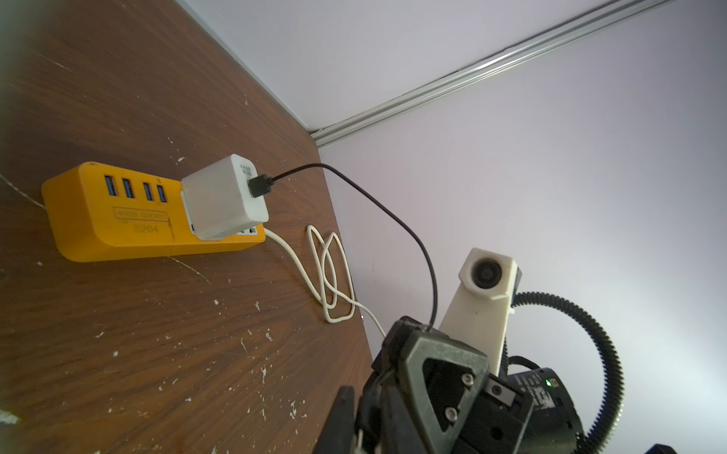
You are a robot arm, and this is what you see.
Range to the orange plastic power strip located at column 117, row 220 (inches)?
5.8 in
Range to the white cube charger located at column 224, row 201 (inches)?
7.6 in
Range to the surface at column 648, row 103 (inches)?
21.2 in
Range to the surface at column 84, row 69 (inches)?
7.2 in
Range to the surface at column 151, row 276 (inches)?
7.4 in
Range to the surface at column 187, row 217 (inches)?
7.7 in
